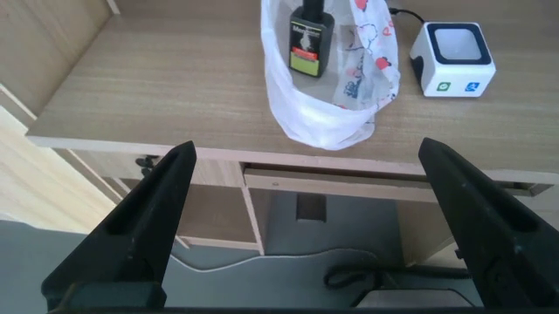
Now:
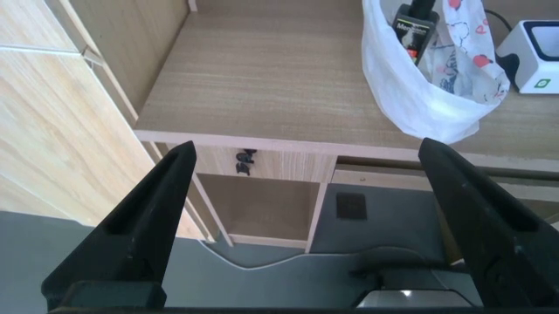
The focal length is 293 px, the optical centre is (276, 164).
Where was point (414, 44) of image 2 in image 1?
[312, 47]
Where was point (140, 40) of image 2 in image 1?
[37, 45]
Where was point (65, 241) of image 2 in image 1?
[23, 243]
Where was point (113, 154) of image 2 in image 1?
[29, 159]
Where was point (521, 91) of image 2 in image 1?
[425, 94]
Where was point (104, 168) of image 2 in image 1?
[28, 172]
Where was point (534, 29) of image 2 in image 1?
[437, 31]
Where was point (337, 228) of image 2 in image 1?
[295, 229]
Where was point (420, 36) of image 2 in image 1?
[316, 38]
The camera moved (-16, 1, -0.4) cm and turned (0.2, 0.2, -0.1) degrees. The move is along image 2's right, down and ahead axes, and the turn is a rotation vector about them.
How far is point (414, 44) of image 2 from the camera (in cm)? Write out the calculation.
Match in image 1: (312, 47)
Lens distortion: small
With the camera's turn undone = (312, 47) rotated by (-0.2, -0.2, 0.1) degrees = (311, 48)
Disparity in x = 311 − 414 = -103 px
Pixels from centre = 311 − 276 = 35 px
Depth = (focal length × move right − pixels from centre × move ahead) / disparity = (293 × (-16) − 35 × (-0.4)) / (-103) = (-4688 − (-14)) / (-103) = -4674 / (-103) = 45.4 cm
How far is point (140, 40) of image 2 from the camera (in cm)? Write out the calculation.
Match in image 1: (37, 45)
Lens distortion: small
With the camera's turn undone = (37, 45) rotated by (-0.2, -0.2, 0.1) degrees = (36, 45)
Disparity in x = 36 − 140 = -104 px
Pixels from centre = 36 − 276 = -240 px
Depth = (focal length × move right − pixels from centre × move ahead) / disparity = (293 × (-16) − (-240) × (-0.4)) / (-104) = (-4688 − 96) / (-104) = -4784 / (-104) = 46.0 cm
